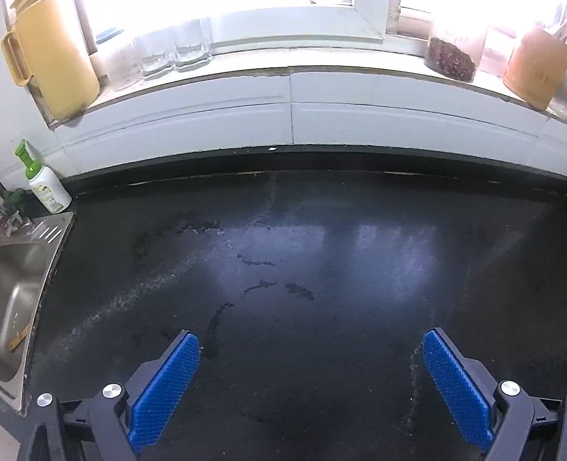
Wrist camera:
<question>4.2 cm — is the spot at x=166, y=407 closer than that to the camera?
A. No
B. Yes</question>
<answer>A</answer>
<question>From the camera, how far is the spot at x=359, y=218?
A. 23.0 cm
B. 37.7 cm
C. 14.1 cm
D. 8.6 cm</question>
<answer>B</answer>
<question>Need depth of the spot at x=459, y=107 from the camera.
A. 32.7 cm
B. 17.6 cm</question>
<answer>A</answer>
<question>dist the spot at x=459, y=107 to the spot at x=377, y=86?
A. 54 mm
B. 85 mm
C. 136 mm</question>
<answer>C</answer>
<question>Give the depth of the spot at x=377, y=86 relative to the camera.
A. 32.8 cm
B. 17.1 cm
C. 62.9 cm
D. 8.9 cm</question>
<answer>A</answer>
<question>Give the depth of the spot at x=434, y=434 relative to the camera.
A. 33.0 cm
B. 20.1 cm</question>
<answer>B</answer>
